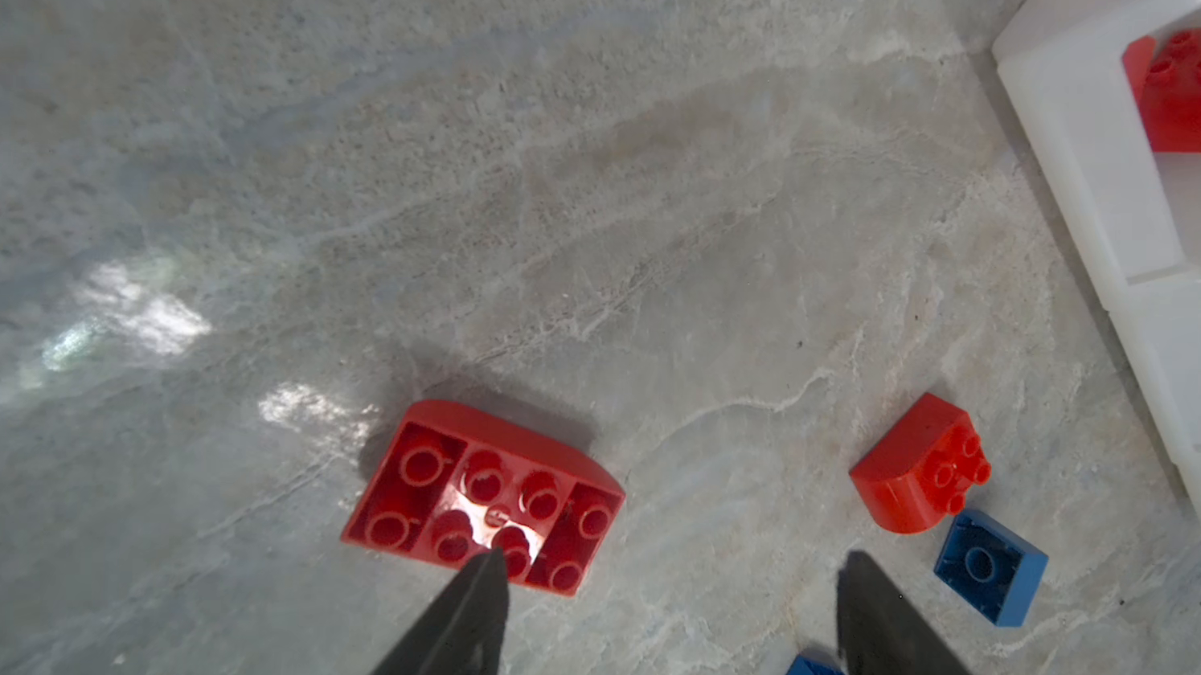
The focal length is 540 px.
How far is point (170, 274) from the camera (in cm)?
11.8
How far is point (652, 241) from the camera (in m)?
0.163
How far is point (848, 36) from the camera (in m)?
0.177
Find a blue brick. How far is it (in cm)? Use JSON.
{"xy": [991, 566], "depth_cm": 23.9}
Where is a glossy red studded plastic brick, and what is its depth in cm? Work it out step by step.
Pixel: (477, 485)
Endpoints: (382, 464), (596, 549)
Size in pixels = sqrt((596 - 382)^2 + (549 - 464)^2) = 230 px
Real size ≈ 6.2 cm
Distance = focal length * real size / size in pixels = 540 * 6.2 / 230 = 14.6 cm
